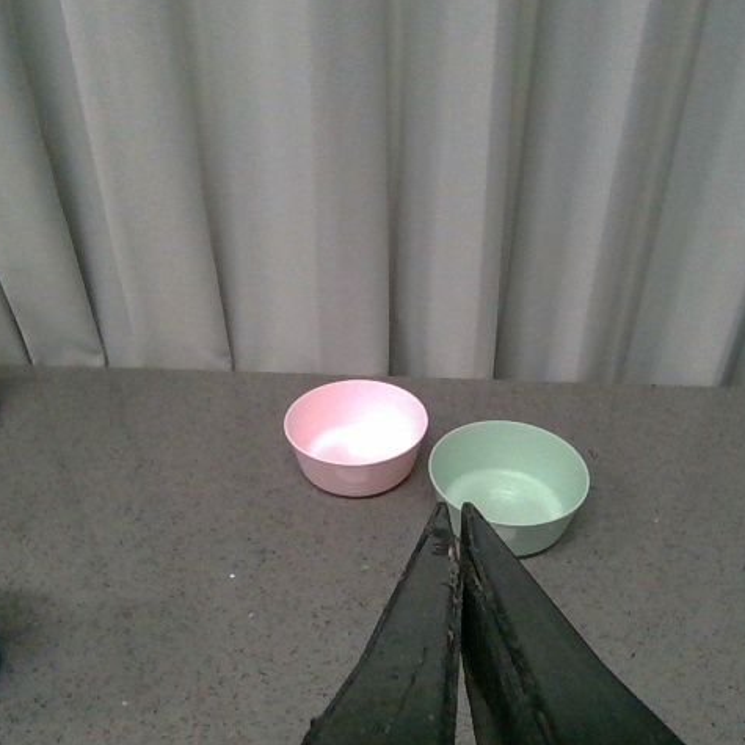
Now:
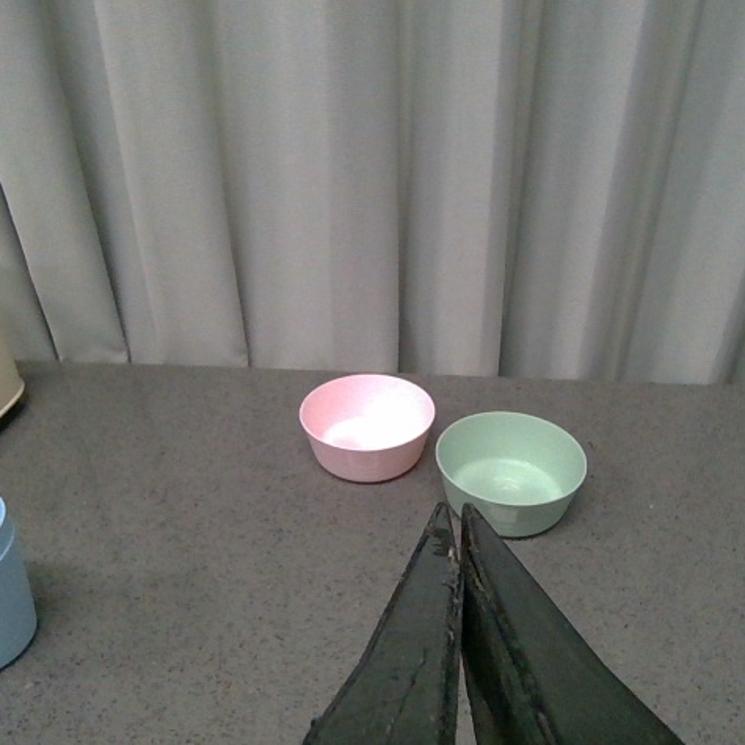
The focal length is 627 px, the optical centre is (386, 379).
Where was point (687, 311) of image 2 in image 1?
[690, 310]
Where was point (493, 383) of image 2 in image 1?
[488, 387]
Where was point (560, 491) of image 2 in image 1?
[561, 506]
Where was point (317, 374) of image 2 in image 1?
[304, 377]
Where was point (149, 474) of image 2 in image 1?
[125, 489]
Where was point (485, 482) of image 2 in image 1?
[481, 495]
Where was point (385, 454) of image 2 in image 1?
[375, 466]
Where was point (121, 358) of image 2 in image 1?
[97, 361]
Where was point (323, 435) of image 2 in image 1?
[310, 446]
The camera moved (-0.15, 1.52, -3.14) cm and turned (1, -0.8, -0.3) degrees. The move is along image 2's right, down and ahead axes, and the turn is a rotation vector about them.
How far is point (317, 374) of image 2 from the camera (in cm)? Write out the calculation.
In image 1: (304, 377)
Lens distortion: small
Without the rotation = (304, 377) rotated by (-1, 0.8, 0.3) degrees = (313, 388)
Parallax in y = 388 - 374 = 14 px
Pixels from centre = 388 - 379 = 9 px
Depth = (focal length · move down - pixels from centre · move ahead) / parallax = (627 · 1.52 - 9 · (-3.14)) / 14 = (953.04 - (-28.26)) / 14 = 981.3 / 14 = 70.1 cm
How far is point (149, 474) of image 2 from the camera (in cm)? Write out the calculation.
In image 1: (125, 489)
Lens distortion: small
Without the rotation = (125, 489) rotated by (-1, 0.8, 0.3) degrees = (134, 498)
Parallax in y = 498 - 474 = 24 px
Pixels from centre = 498 - 379 = 119 px
Depth = (focal length · move down - pixels from centre · move ahead) / parallax = (627 · 1.52 - 119 · (-3.14)) / 24 = (953.04 - (-373.66)) / 24 = 1326.7 / 24 = 55.3 cm
